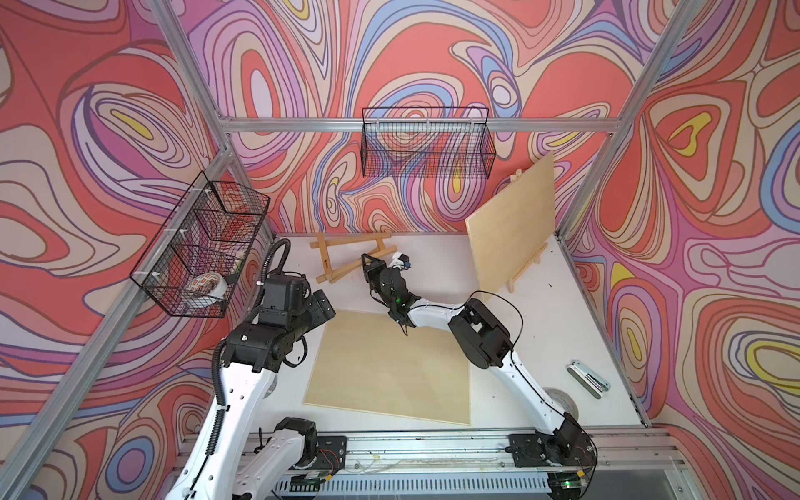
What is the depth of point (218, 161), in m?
0.896
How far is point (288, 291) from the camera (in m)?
0.517
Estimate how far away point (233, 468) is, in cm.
40.4
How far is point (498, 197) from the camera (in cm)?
82.9
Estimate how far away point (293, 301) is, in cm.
53.2
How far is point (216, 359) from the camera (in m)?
0.439
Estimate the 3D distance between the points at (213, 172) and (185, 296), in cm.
36.6
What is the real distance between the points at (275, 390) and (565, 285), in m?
0.992
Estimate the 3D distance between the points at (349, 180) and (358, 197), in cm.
7.2
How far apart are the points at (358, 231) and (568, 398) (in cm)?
90.7
